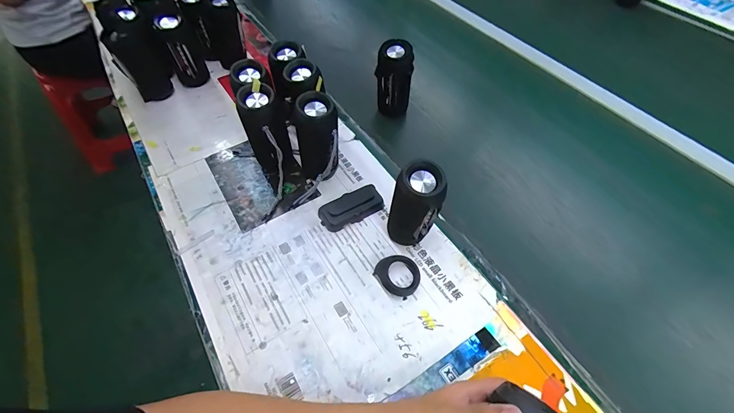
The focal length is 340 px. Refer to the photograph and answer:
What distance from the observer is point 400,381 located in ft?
1.408

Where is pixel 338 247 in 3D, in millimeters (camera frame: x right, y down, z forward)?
(-46, 65, 544)

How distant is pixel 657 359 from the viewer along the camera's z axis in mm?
463

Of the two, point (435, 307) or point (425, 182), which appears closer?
point (425, 182)

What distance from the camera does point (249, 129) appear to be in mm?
542

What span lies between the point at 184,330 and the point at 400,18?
56.64 inches

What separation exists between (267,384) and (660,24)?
62.89 inches

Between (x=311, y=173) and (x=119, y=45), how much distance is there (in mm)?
458

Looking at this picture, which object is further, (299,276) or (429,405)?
(299,276)

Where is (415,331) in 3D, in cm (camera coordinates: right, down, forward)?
(6.6, 17.0, 46.4)

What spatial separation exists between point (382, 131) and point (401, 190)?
318 millimetres

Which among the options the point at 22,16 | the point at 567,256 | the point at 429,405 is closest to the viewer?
the point at 429,405

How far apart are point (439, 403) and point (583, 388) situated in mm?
217

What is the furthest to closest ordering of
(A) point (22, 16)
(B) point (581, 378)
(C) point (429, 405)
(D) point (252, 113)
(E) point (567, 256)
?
(A) point (22, 16)
(E) point (567, 256)
(D) point (252, 113)
(B) point (581, 378)
(C) point (429, 405)

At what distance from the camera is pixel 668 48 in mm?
1169

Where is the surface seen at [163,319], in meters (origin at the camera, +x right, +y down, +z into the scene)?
(-0.825, 0.459, 1.386)

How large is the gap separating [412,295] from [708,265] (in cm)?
73.7

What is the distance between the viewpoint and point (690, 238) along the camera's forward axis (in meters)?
0.773

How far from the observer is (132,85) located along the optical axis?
2.425 ft

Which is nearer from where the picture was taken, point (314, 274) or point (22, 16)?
point (314, 274)

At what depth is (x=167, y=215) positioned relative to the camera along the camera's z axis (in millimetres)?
582

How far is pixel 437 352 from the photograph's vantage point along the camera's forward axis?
44.7 centimetres

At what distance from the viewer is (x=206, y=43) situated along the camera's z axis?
29.91 inches
